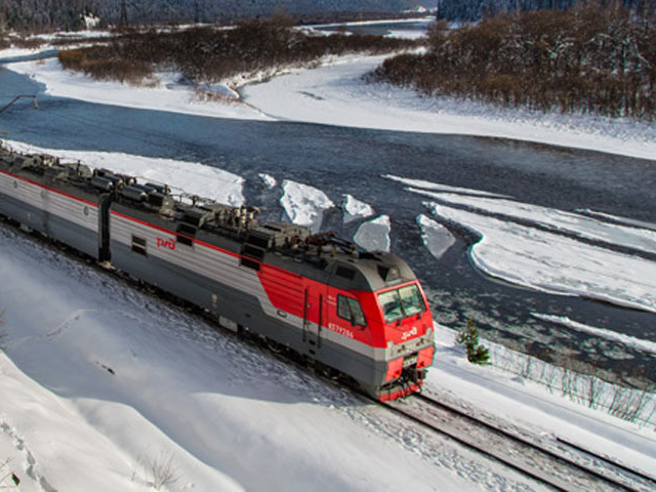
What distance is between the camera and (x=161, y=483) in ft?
38.8

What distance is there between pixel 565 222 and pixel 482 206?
15.7 feet

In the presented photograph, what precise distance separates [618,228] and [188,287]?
81.6 feet

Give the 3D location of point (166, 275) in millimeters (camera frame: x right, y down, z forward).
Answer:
(-5150, 932, 19732)

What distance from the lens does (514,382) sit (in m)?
17.4

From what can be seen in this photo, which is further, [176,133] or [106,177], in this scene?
[176,133]

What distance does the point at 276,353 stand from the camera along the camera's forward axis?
17194mm

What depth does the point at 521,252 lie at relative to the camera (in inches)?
1161

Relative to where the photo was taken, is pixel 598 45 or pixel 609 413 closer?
pixel 609 413

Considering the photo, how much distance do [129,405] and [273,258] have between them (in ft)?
16.5

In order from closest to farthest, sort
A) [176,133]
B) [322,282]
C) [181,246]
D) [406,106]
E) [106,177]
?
[322,282] → [181,246] → [106,177] → [176,133] → [406,106]

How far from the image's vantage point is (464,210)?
36054mm

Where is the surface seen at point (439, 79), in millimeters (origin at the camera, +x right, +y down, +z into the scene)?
(13654, -20459, 76218)

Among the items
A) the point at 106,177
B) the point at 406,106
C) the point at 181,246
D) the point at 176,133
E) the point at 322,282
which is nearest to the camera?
the point at 322,282

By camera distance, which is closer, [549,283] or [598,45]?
[549,283]

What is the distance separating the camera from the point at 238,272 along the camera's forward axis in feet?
57.0

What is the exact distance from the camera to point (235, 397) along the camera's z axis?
50.0ft

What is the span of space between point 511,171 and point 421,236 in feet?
57.7

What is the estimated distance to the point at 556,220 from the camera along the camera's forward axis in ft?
113

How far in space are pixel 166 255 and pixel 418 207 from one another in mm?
20163

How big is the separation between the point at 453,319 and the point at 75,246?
47.4 ft

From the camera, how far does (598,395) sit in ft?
58.4

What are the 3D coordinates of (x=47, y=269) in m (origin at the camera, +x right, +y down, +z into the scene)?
(-10.21, 0.84, 22.51)
